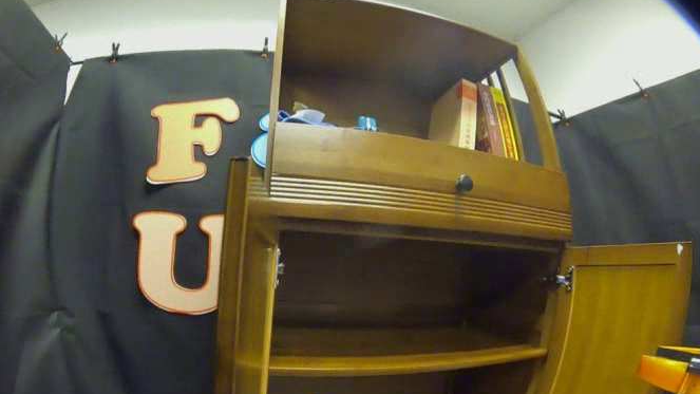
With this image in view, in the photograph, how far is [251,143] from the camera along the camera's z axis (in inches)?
38.41

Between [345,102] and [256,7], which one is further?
[256,7]

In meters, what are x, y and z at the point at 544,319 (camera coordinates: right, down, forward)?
(0.407, 0.244, 0.557)

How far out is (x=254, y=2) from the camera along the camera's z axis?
53.90 inches

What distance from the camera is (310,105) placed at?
2.917 ft

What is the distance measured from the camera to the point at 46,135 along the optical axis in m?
0.701

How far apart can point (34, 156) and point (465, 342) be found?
1207mm

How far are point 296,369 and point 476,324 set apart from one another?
1.871 feet

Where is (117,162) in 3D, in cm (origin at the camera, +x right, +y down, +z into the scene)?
(-69.0, -15.1, 85.1)

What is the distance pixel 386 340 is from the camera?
58.5cm

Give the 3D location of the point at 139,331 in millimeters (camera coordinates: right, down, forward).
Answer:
(-590, 427, 752)

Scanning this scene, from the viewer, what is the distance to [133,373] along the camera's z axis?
0.715 meters

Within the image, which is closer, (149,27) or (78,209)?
(78,209)

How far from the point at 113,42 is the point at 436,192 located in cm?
137.9

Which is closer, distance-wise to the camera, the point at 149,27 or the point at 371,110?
the point at 371,110

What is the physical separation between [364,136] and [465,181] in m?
0.168

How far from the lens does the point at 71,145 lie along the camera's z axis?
773 millimetres

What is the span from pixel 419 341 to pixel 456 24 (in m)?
0.843

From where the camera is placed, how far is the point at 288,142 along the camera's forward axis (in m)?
0.461

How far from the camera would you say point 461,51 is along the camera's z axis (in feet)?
2.733

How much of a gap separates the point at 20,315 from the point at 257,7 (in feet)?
5.510
